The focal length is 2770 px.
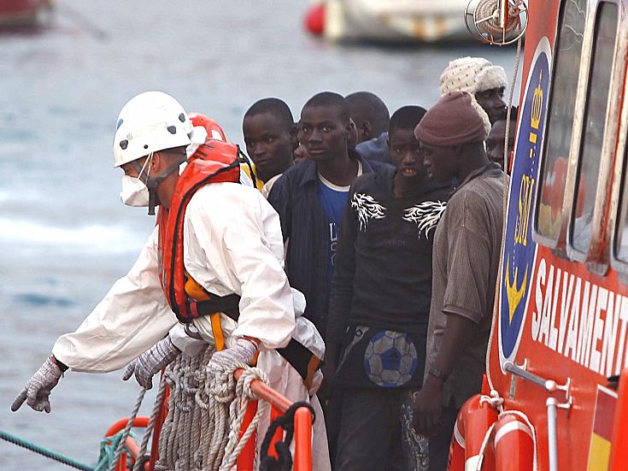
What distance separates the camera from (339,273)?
10984 mm

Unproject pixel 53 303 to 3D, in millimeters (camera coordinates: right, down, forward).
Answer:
(-2702, 700, 28695)

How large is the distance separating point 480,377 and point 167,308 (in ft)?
3.83

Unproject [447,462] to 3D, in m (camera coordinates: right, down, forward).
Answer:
(0.50, 0.85, 10.38)

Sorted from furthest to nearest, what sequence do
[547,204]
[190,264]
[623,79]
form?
[190,264], [547,204], [623,79]

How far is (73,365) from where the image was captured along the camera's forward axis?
32.5ft

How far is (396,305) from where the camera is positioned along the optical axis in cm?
1063

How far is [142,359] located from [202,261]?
1.06 meters

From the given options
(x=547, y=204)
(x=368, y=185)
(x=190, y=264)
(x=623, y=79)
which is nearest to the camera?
(x=623, y=79)

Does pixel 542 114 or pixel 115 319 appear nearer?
pixel 542 114

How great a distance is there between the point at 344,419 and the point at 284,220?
99cm

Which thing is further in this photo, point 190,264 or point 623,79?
point 190,264

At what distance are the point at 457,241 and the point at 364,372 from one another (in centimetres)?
148

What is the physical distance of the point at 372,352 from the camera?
10664 mm

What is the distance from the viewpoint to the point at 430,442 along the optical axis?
34.0 ft

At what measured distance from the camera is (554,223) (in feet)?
22.3

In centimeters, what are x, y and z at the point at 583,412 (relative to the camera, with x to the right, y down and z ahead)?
(60, 39, 612)

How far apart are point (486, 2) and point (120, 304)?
2024 millimetres

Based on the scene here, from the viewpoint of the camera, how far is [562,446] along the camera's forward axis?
6.49 metres

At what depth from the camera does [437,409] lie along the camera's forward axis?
9585 millimetres

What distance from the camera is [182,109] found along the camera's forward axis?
9454mm

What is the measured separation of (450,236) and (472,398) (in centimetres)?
137

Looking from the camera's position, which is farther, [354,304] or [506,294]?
[354,304]
